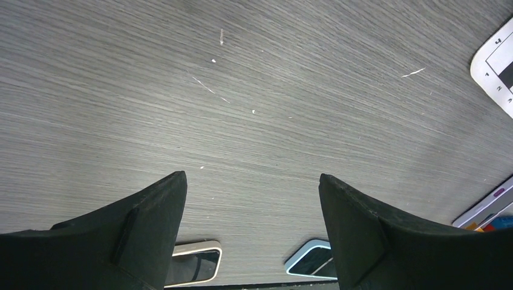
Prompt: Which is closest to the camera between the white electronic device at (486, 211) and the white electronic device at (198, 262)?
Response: the white electronic device at (198, 262)

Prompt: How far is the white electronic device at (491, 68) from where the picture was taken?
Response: around 271 mm

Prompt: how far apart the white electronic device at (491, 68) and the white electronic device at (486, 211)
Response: around 330 mm

